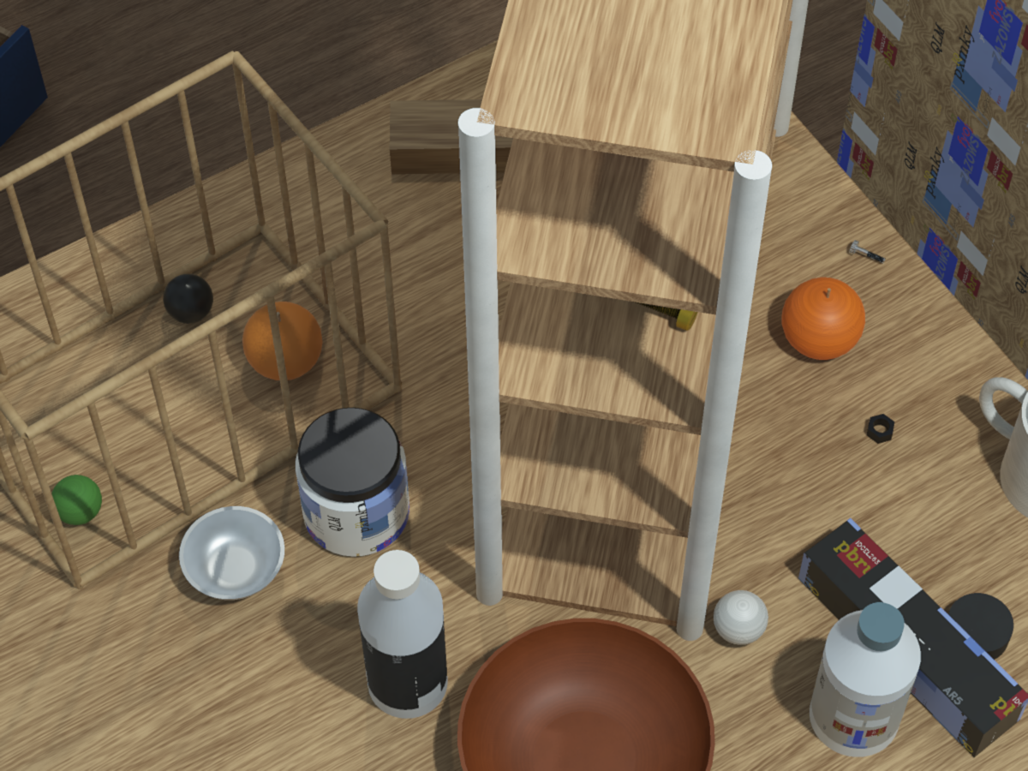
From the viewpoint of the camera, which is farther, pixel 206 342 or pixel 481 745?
pixel 206 342

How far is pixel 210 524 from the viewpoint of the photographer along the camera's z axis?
5.663 ft

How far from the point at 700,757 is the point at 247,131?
59.2 centimetres

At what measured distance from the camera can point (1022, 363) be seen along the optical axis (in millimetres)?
2384

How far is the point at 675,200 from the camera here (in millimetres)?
1385

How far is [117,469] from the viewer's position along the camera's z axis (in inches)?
69.78

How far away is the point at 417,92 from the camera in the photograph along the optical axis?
6.466ft

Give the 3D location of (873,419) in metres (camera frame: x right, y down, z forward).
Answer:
(0.278, 0.026, 1.782)

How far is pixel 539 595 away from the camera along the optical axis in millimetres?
1703

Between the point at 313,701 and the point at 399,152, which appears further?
the point at 399,152

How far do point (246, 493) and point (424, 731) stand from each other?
0.792 ft

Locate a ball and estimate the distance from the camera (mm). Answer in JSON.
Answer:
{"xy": [77, 499], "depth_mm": 1718}

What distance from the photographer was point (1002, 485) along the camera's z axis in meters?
1.758

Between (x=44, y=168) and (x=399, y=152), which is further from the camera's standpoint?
(x=44, y=168)

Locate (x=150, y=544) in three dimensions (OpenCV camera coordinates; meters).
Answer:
(-0.274, 0.120, 1.731)

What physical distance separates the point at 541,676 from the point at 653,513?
0.163m

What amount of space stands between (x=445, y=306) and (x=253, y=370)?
0.163m

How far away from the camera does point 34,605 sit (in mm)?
1710
